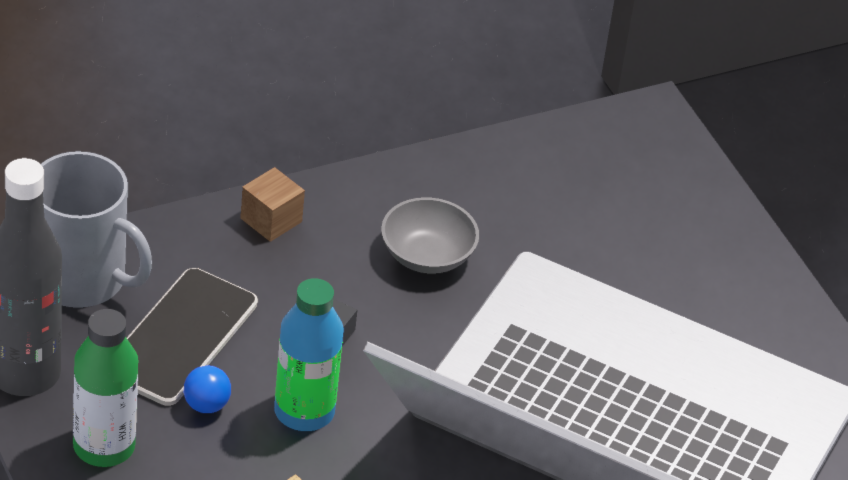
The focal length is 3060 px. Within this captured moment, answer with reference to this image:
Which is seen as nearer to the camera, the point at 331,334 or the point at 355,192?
the point at 331,334

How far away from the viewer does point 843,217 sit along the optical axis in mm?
3835

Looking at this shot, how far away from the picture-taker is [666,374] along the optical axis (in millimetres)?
2631

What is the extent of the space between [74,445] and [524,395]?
38.3 cm

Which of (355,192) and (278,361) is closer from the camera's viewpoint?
(278,361)

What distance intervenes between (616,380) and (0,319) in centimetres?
52.7

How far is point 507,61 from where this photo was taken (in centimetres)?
398.9

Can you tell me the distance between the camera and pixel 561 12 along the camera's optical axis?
4069 mm

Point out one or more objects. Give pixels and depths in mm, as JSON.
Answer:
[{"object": "mug", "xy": [91, 227], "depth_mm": 2577}]

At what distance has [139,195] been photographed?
147.62 inches

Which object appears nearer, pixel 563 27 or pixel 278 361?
pixel 278 361

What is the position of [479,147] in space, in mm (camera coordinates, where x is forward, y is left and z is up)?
(2832, -51, 86)

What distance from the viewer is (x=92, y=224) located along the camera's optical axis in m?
2.58

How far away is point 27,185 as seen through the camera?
2.41 meters

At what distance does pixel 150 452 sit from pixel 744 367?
1.707ft

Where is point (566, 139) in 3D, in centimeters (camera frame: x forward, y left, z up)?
(285.1, -13.3, 9.4)

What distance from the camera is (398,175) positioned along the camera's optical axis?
2796 millimetres

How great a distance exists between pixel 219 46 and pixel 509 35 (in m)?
0.38
